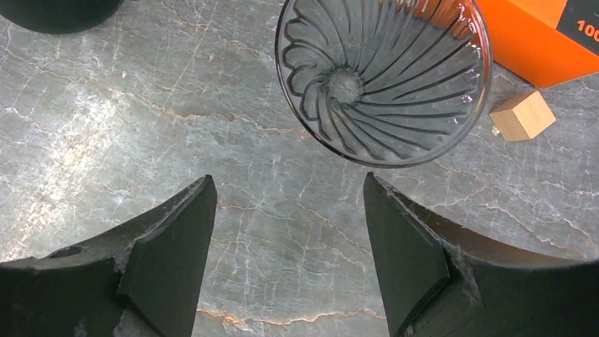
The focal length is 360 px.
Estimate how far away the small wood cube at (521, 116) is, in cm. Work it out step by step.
Actual size ~ 3.0 cm
Endpoints: (511, 99), (534, 136)
Size in pixels = sqrt((534 - 511)**2 + (136 - 99)**2) = 44 px
Distance = focal length * actual size / size in pixels = 360 * 3.0 / 44 = 24.5 cm
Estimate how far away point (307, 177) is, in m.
0.248
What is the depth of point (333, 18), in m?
0.199
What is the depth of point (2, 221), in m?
0.220
